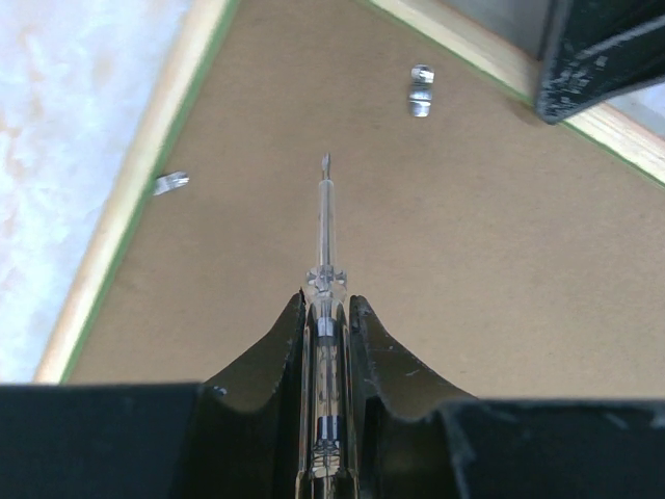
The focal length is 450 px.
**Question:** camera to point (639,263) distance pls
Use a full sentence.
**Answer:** Looking through the camera, point (639,263) is about 21.7 cm away.

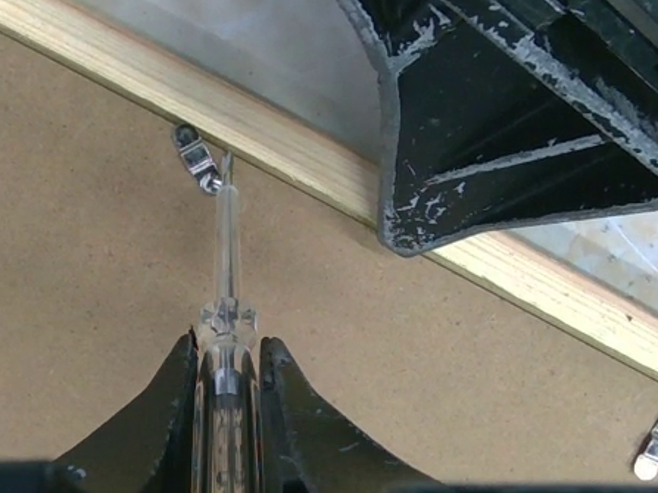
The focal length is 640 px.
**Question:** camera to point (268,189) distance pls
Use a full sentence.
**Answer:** Looking through the camera, point (268,189) is about 19.5 cm away.

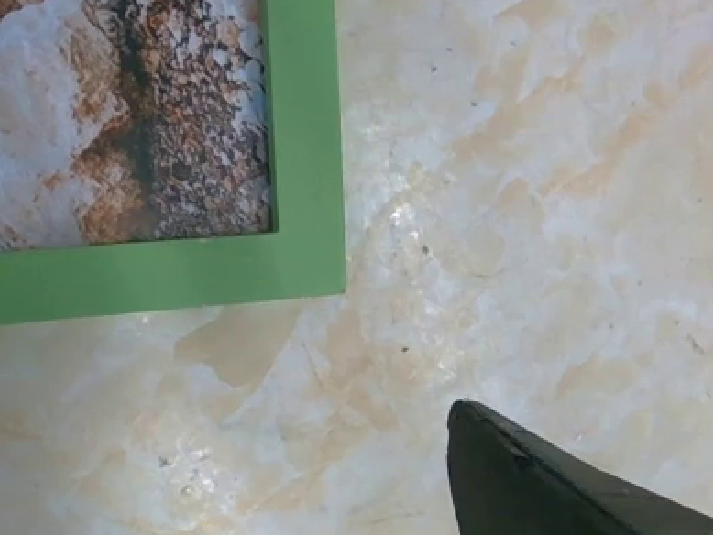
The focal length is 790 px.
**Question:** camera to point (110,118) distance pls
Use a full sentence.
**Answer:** Looking through the camera, point (110,118) is about 22.9 cm away.

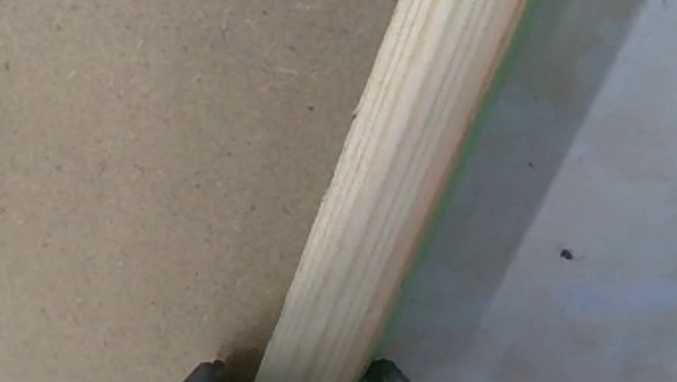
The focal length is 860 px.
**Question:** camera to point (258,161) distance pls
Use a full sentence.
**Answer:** Looking through the camera, point (258,161) is about 13.6 cm away.

